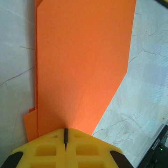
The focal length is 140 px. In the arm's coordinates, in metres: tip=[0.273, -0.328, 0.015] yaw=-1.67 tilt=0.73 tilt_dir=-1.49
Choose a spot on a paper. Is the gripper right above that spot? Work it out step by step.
Paper: pixel (80, 62)
Going straight down, the gripper lands at: (63, 134)
Error right in the picture ≈ 0.012 m
Error up in the picture ≈ 0.048 m
Picture right, in the arm's axes = (cos(yaw), sin(yaw)) = (cos(-1.67), sin(-1.67)) = (-0.099, -0.995)
Picture up, in the arm's axes = (-sin(yaw), cos(yaw)) = (0.995, -0.099)
Move = error right × picture right + error up × picture up = 0.012 × (-0.099, -0.995) + 0.048 × (0.995, -0.099) = (0.047, -0.017) m
Target = tip + move = (0.273, -0.328) + (0.047, -0.017) = (0.320, -0.345) m
Distance to move = √(0.047² + (-0.017)²) = 0.050 m
Lined up (within 0.02 m)? 0.050 ≥ 0.02, so no
